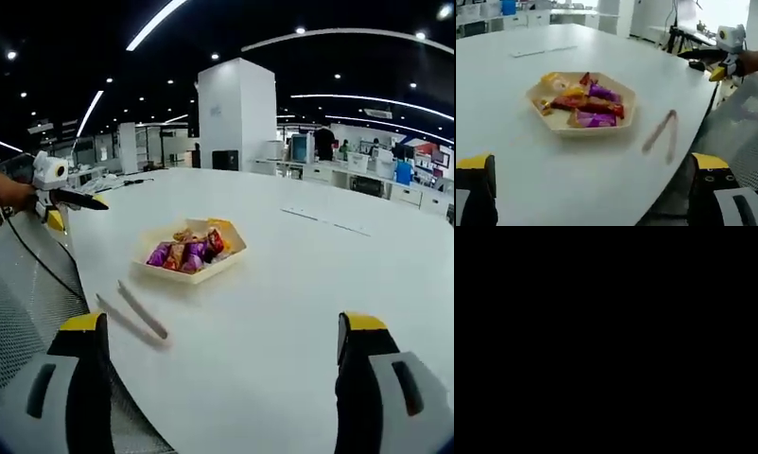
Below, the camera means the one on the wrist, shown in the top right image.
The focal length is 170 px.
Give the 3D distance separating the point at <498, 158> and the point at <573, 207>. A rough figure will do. approximately 0.12 metres
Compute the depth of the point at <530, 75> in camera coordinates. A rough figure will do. approximately 0.40 metres
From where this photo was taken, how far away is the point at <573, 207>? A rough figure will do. approximately 0.17 metres
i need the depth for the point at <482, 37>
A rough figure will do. approximately 0.69 metres
